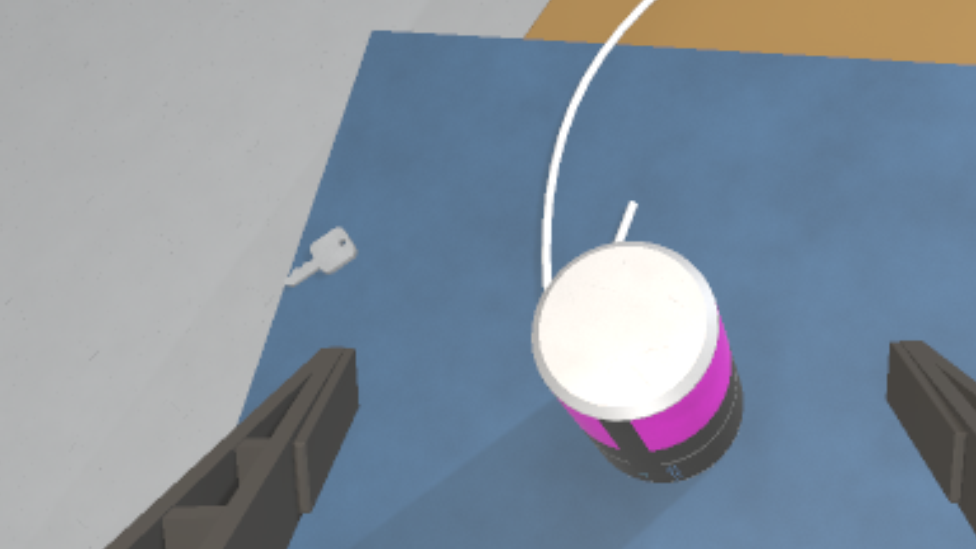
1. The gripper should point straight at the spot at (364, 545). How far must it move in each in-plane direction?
Left by 11.0 centimetres and down by 22.7 centimetres.
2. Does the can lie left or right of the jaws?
Right.
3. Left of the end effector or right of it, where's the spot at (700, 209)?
Right.
